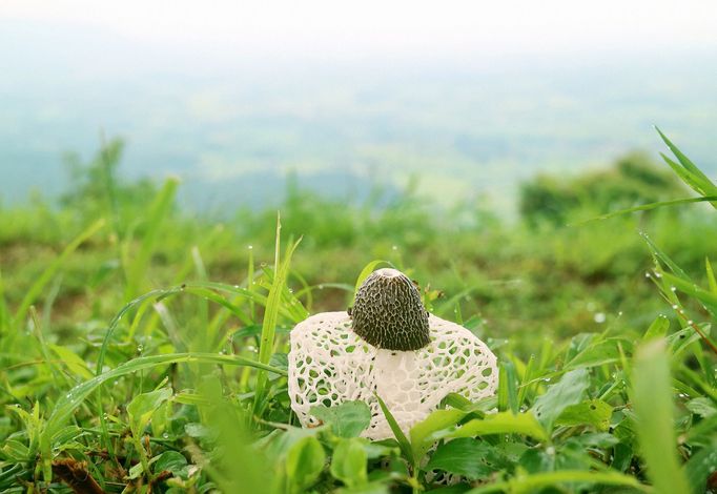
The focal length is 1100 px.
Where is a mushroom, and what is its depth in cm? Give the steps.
Position in the image: (386, 356)
Endpoints: (289, 358), (493, 356)
Size in pixels = √((493 − 289)² + (358 − 356)²) = 204 px
Physical size ≈ 10.4 cm
Distance from the camera = focal length × physical size / size in pixels = 1100 × 10.4 / 204 = 56.1 cm
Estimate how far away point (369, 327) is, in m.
0.553
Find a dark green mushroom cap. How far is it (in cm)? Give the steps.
Position in the image: (390, 312)
Endpoints: (367, 278), (414, 349)
Size in pixels = √((414 − 367)² + (349 − 278)²) = 85 px
Physical size ≈ 4.3 cm
Distance from the camera = focal length × physical size / size in pixels = 1100 × 4.3 / 85 = 55.6 cm
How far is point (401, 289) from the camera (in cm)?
55.4
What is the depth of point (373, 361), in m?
0.565
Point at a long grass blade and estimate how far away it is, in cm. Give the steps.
Position in the image: (54, 270)
Endpoints: (14, 320), (98, 220)
Size in pixels = √((98 − 14)² + (320 − 220)²) = 131 px
Physical size ≈ 10.8 cm
Distance from the camera = focal length × physical size / size in pixels = 1100 × 10.8 / 131 = 90.7 cm
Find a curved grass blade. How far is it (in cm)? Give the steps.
Position in the image: (129, 368)
Endpoints: (47, 418), (283, 370)
Size in pixels = √((283 − 47)² + (418 − 370)²) = 241 px
Physical size ≈ 12.2 cm
Distance from the camera = focal length × physical size / size in pixels = 1100 × 12.2 / 241 = 55.7 cm
